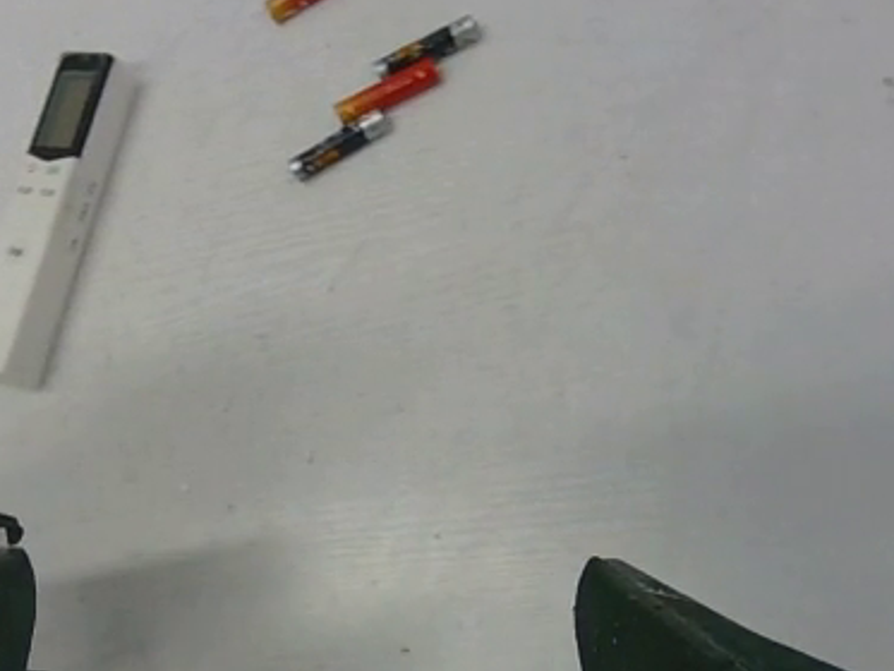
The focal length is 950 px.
Sweeping your eyes across the image from right to left, which do you reach first, the longer white remote or the red battery at x=423, y=75? Answer: The red battery
To slip past the longer white remote without contact, should the gripper travel along the right or left part of the frame? Answer: Right
If the robot collected items in top-down order as shown in the photo, which of the longer white remote or the red battery at x=423, y=75 would be collected later? Answer: The longer white remote
